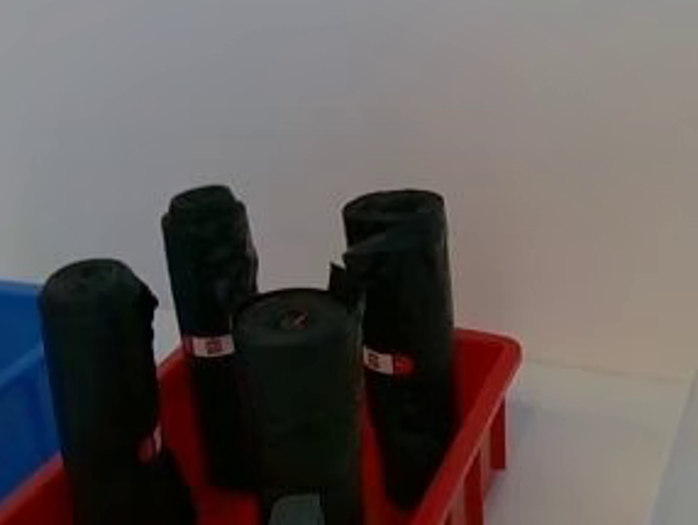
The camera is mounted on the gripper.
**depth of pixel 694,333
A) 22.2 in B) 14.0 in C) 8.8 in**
A)

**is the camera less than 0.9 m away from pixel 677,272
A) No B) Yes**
B)

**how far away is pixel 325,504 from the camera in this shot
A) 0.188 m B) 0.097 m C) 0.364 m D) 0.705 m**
C)

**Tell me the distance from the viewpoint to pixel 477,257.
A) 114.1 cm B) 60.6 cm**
B)

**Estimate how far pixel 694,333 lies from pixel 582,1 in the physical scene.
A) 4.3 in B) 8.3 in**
B)

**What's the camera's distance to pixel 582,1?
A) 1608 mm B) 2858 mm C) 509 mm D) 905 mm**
C)

